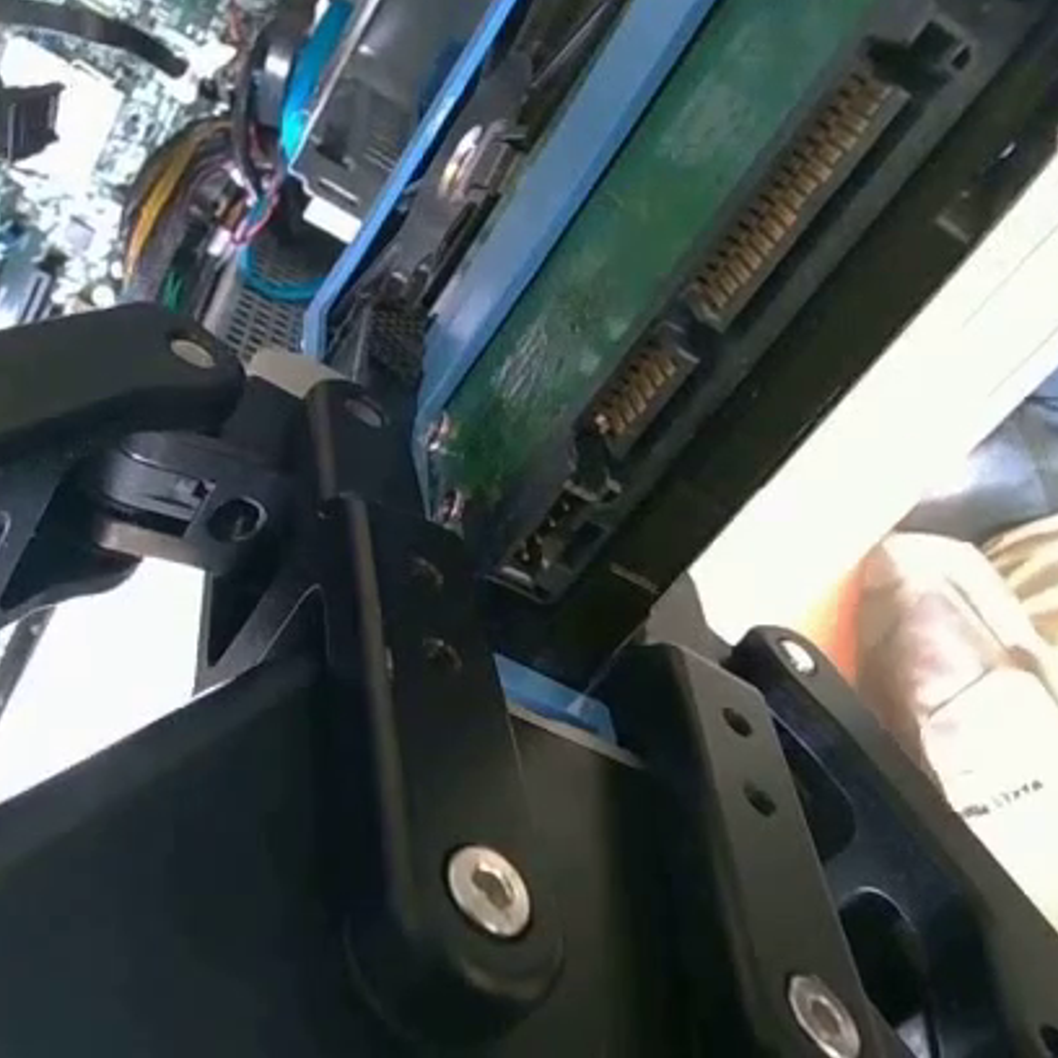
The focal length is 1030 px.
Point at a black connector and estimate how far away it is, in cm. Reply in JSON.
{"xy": [27, 112], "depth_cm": 21.2}
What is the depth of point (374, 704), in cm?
7.3
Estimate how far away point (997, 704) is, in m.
0.63
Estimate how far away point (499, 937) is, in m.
0.06
